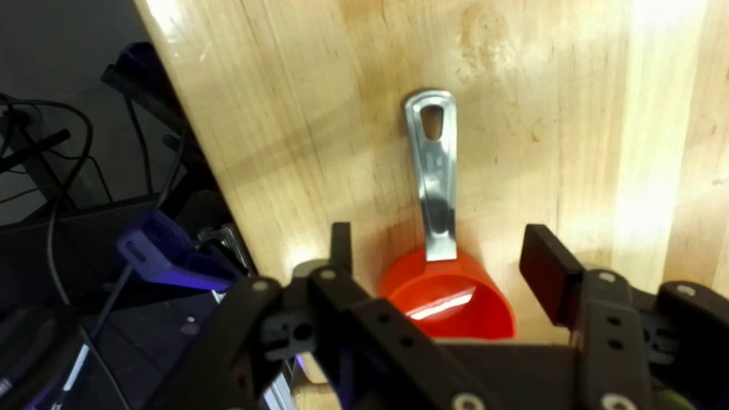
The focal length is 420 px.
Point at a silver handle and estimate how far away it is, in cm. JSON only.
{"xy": [434, 151], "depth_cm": 18.4}
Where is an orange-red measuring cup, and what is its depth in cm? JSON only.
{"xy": [436, 285], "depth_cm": 21.1}
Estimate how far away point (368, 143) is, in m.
0.186
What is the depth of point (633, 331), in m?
0.091
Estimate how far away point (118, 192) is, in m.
1.107
